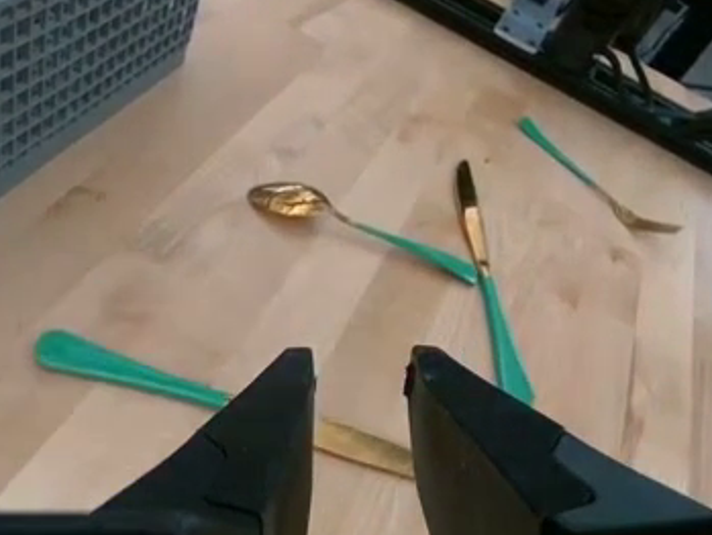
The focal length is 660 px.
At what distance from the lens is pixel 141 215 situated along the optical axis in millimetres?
399

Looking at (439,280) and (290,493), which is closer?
(290,493)

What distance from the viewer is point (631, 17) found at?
2.189 feet

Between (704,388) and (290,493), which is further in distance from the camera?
(704,388)

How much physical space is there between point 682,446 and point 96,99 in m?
0.437

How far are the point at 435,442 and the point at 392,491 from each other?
268 millimetres

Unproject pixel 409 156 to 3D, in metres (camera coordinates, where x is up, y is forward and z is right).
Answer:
(0.089, 0.536, 0.041)

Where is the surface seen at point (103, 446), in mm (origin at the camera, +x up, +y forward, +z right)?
(-84, 301, -119)

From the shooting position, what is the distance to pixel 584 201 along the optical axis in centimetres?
58.4

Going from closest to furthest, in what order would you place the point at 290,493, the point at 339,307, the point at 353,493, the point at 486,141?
the point at 290,493
the point at 353,493
the point at 339,307
the point at 486,141

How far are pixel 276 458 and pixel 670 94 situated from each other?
0.821 meters

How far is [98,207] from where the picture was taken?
390 mm

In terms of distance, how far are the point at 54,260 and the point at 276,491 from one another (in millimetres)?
336

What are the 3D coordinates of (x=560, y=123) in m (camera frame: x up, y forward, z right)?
(0.139, 0.657, 0.196)

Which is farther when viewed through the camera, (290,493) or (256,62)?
(256,62)

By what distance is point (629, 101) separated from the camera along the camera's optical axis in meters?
0.693

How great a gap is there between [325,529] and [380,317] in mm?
141

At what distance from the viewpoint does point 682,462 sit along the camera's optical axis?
0.430 meters

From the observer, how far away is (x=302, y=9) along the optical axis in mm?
627

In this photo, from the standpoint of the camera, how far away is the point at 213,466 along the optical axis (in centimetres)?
6.4

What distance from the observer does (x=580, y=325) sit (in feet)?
1.568

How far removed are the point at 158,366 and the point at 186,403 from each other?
25 mm

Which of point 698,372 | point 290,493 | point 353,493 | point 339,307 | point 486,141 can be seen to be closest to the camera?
point 290,493
